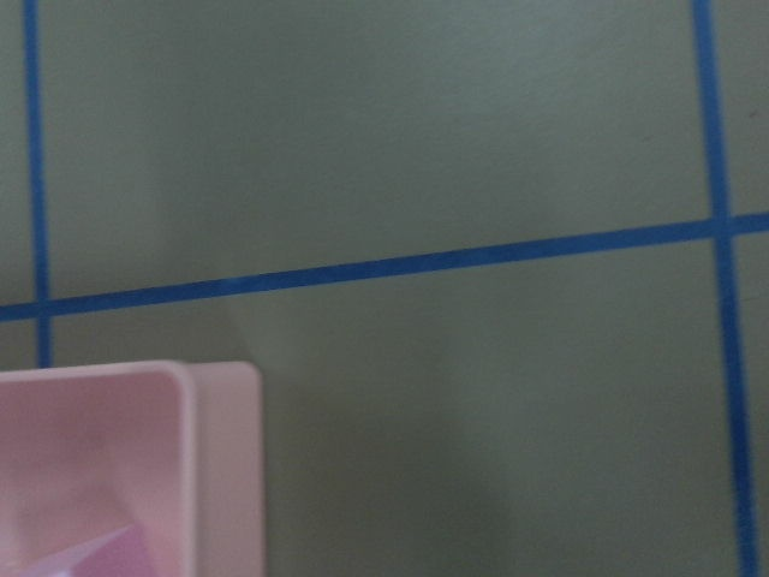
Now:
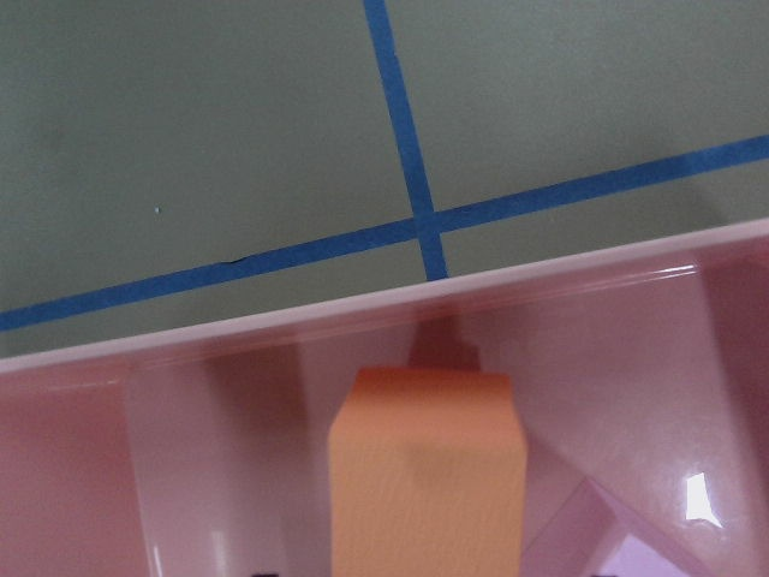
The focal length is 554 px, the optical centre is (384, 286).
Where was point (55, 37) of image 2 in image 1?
out of view
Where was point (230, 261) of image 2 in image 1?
out of view
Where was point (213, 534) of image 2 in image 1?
out of view
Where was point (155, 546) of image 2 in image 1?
out of view
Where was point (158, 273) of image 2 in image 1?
out of view
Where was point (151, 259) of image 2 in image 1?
out of view
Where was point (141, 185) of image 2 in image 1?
out of view
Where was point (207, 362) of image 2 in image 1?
out of view
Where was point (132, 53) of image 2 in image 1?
out of view
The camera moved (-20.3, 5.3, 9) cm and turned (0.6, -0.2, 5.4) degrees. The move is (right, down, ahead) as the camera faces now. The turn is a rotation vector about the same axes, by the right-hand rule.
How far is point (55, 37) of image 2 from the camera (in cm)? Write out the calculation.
In image 1: out of view, so can't triangulate
Estimated depth ≈ 29.4 cm
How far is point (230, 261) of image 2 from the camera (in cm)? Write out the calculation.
In image 1: out of view, so can't triangulate
Estimated depth ≈ 27.6 cm
